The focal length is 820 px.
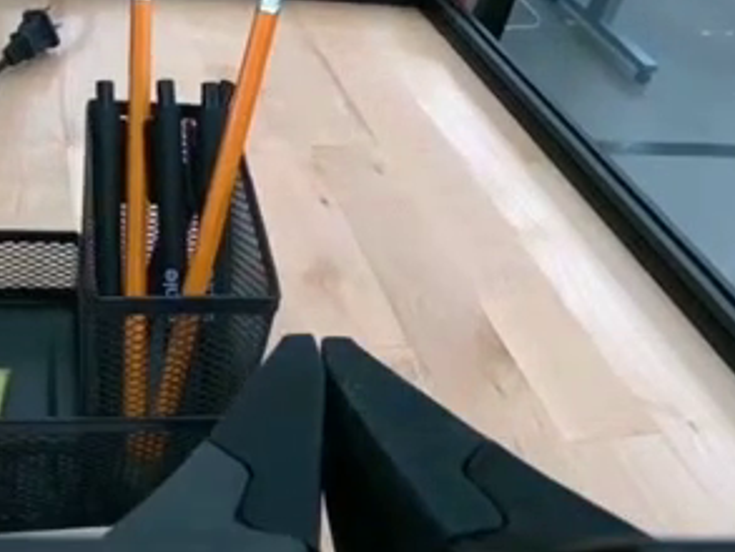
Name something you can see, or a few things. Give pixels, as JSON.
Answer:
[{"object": "black mesh organizer", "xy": [56, 400]}]

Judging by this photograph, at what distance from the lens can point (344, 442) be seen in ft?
0.278

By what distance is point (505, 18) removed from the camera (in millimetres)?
720

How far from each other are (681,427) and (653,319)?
0.070m

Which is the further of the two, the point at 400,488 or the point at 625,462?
the point at 625,462

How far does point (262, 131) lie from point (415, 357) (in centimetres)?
18.0

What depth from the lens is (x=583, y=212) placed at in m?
0.495

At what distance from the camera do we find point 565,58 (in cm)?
283.0

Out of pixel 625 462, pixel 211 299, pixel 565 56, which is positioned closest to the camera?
pixel 211 299

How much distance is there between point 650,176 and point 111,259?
229.1 centimetres

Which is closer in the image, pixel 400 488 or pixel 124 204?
pixel 400 488

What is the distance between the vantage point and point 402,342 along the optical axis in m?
0.374

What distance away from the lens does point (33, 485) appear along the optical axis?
23.9 cm

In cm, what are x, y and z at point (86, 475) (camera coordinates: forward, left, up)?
(24.3, 8.7, -6.1)

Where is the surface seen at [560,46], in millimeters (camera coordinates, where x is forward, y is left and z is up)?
(2892, -648, 793)

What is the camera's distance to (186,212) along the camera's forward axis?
0.260 meters

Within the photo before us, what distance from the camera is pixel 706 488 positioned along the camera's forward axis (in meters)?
0.360

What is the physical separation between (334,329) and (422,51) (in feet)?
1.027
